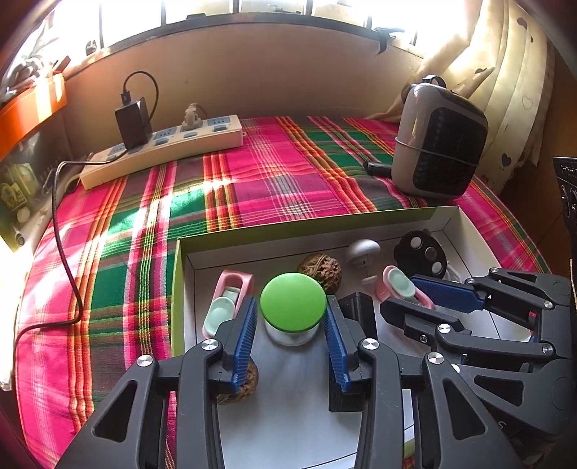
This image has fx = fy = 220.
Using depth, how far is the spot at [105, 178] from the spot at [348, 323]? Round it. 0.34 metres.
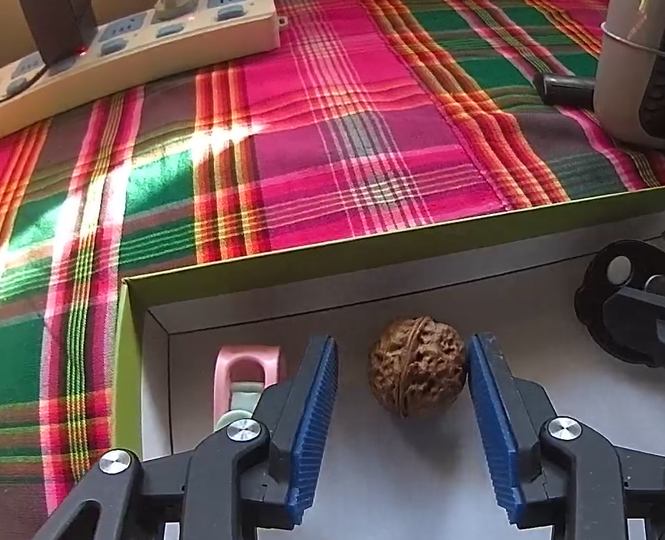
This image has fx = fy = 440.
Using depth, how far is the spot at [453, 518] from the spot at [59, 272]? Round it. 0.18 metres.
